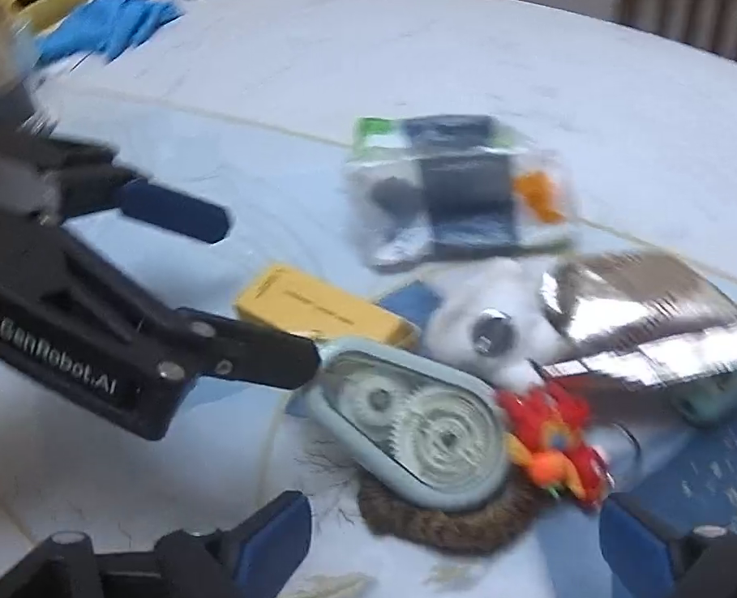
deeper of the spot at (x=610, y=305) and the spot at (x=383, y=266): the spot at (x=383, y=266)
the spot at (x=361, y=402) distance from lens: 8.4 inches
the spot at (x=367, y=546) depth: 8.4 inches
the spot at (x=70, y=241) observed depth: 6.6 inches
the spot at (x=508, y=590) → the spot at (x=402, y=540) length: 1.7 inches
